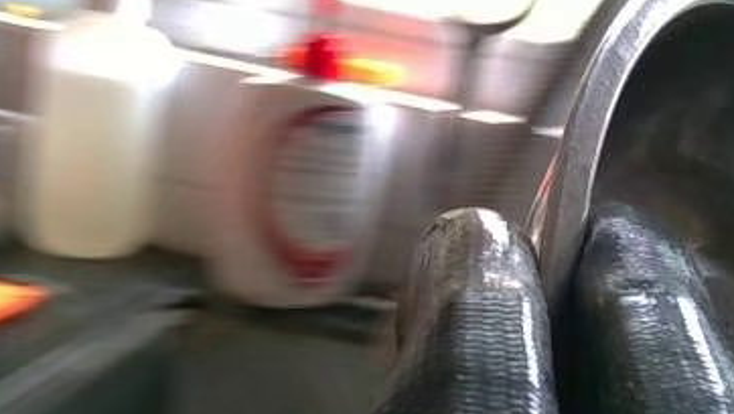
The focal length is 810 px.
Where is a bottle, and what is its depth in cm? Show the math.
Pixel: (102, 74)
Endpoints: (78, 256), (112, 13)
Size in pixels = √((112 - 78)² + (256 - 13)²) = 245 px
Real size ≈ 14.5 cm
Depth = focal length · real size / size in pixels = 810 · 14.5 / 245 = 47.9 cm
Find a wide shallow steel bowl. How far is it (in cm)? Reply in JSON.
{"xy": [722, 118], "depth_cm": 18.1}
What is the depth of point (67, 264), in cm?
46.6
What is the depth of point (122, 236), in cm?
49.3
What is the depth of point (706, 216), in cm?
18.2
